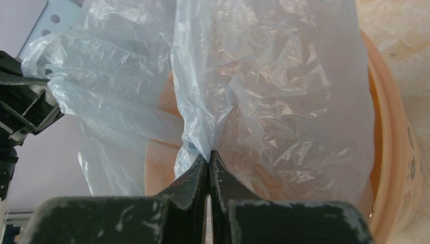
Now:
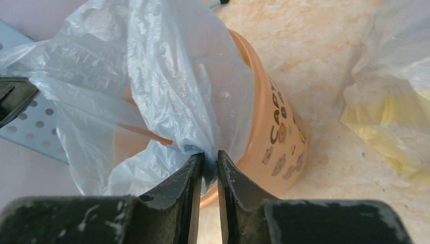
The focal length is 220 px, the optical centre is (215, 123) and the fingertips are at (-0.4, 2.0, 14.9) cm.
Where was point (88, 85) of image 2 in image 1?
[116, 88]
